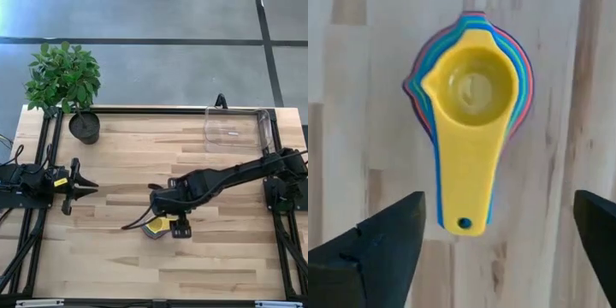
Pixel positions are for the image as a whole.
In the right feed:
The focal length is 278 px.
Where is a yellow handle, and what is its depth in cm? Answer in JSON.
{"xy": [465, 192], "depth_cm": 18.5}
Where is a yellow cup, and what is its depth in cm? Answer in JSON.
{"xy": [470, 86], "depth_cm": 18.0}
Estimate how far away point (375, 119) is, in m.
0.250
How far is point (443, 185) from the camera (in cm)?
18.4
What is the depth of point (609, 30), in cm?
23.3
